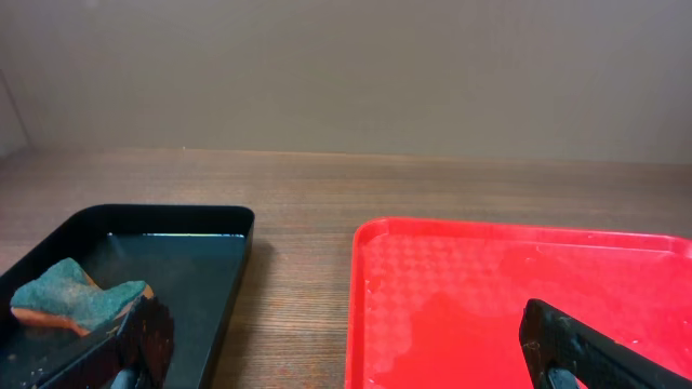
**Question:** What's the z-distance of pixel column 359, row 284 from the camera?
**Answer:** 329 mm

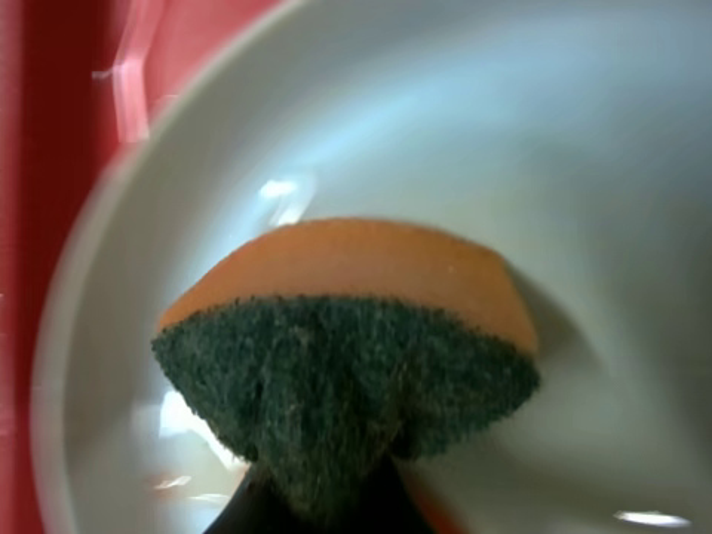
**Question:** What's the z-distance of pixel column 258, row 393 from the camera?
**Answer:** 70 mm

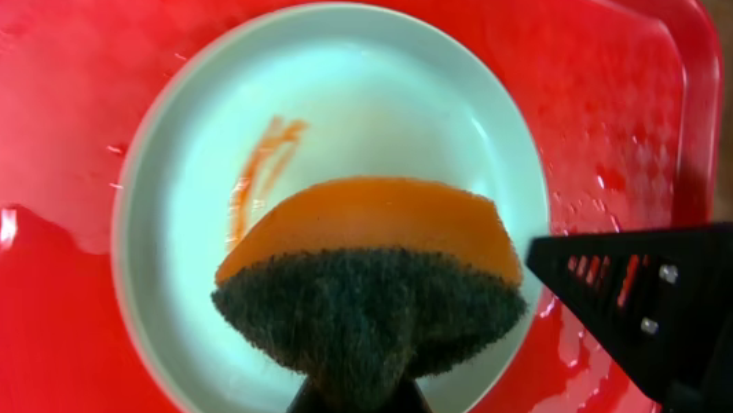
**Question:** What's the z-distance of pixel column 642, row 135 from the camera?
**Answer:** 273 mm

